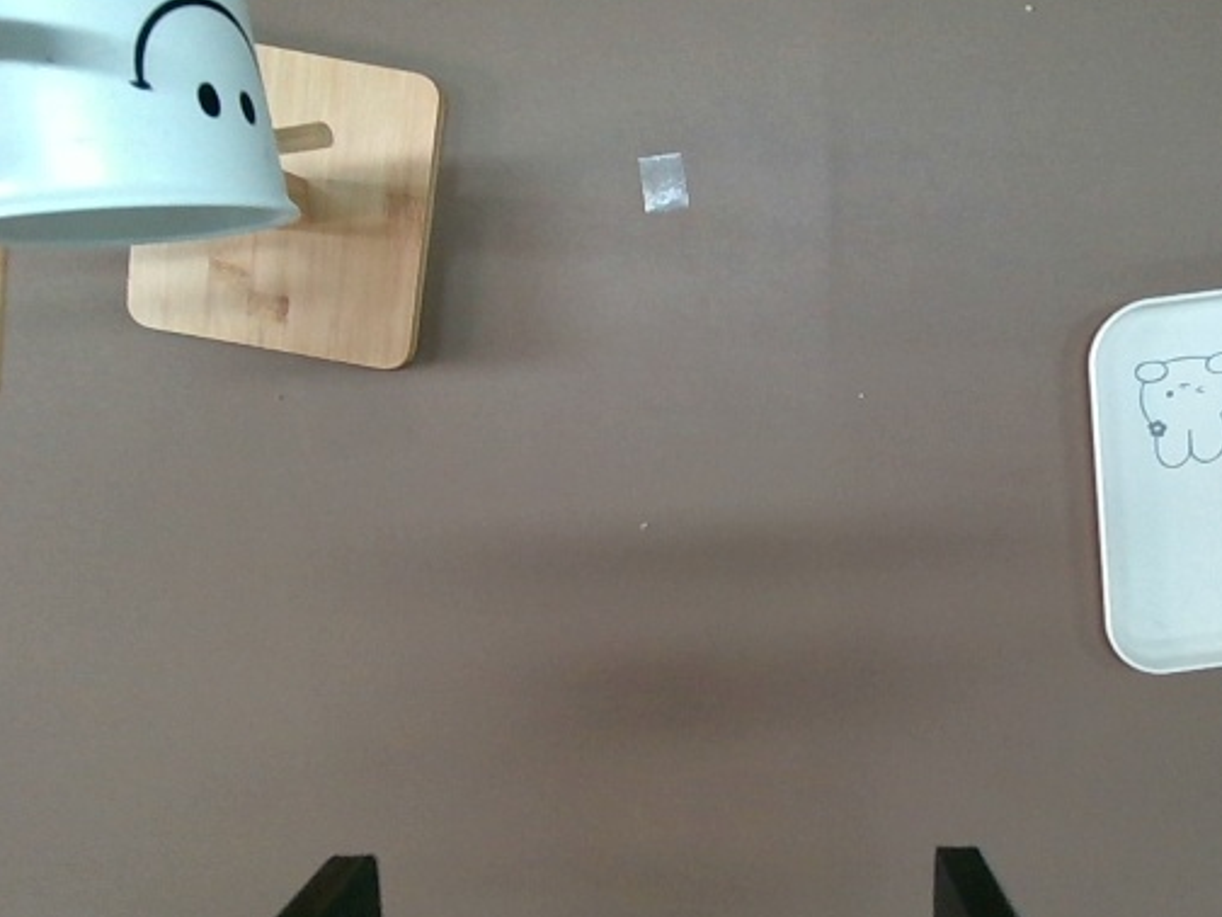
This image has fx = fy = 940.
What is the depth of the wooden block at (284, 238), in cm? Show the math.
Real size ≈ 15.9 cm
Endpoints: (265, 348), (316, 57)
Size in the image = sqrt((316 - 265)^2 + (348 - 57)^2) = 295 px
Depth = focal length * real size / size in the image = 940 * 15.9 / 295 = 50.7 cm
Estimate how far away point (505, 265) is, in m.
0.527
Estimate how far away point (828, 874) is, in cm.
58.8
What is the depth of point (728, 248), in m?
0.524
